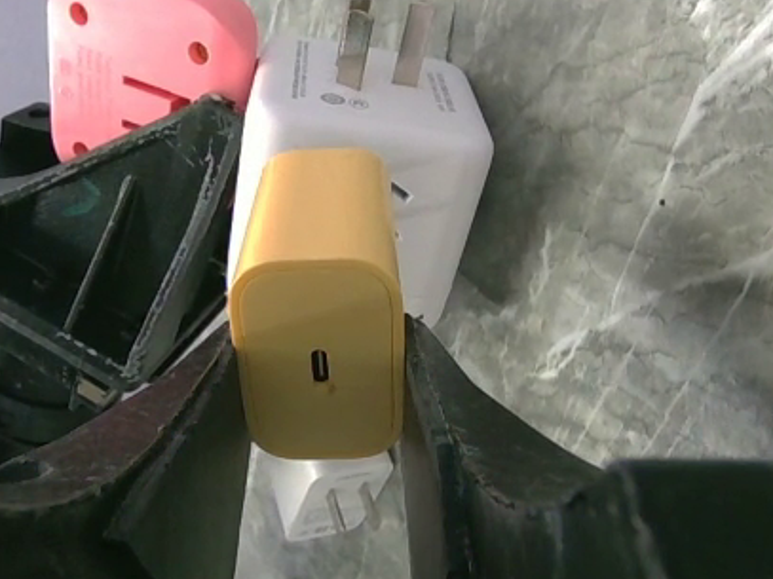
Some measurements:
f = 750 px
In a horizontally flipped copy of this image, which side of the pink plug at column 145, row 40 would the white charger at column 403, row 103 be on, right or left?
left
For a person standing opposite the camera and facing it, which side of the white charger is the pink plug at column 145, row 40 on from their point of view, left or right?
right
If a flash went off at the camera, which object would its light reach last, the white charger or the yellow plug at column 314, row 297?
the white charger
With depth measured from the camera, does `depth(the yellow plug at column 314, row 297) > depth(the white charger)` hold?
no
